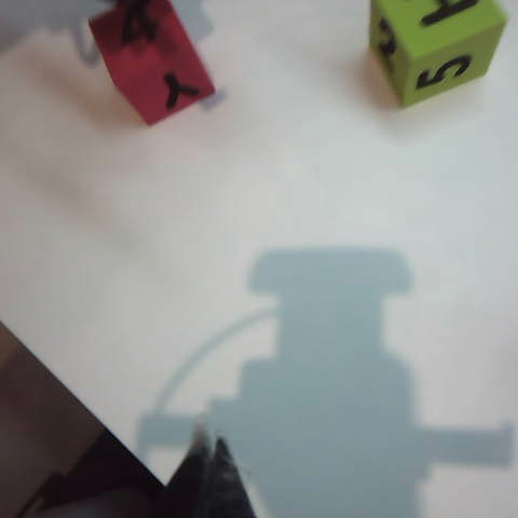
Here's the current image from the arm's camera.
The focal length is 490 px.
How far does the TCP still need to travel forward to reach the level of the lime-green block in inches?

~8.0 in

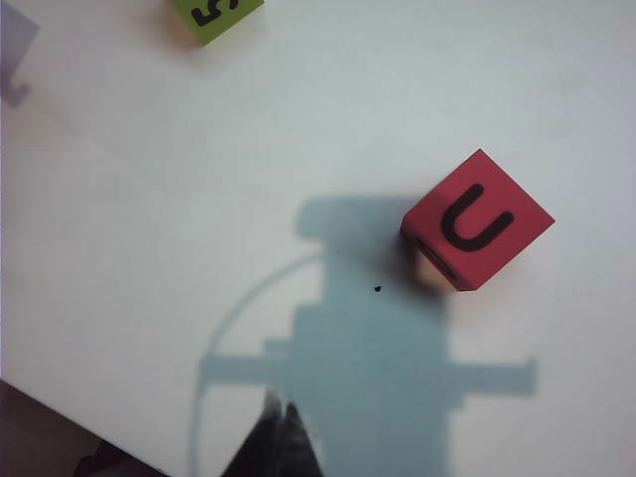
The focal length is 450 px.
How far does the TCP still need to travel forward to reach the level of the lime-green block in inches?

~10.0 in

